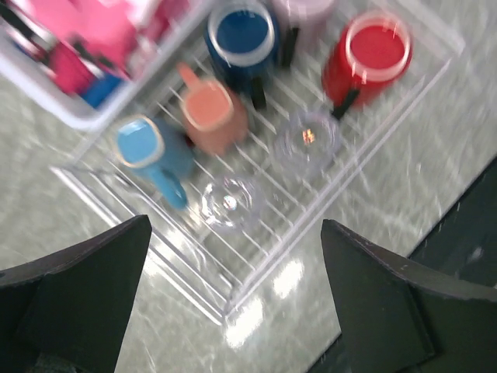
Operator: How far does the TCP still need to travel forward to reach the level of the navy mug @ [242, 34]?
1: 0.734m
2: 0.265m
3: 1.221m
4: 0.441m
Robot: 2
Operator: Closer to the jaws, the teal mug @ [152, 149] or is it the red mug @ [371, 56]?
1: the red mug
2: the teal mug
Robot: 2
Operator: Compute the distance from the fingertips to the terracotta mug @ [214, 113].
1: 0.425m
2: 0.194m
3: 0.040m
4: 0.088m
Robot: 2
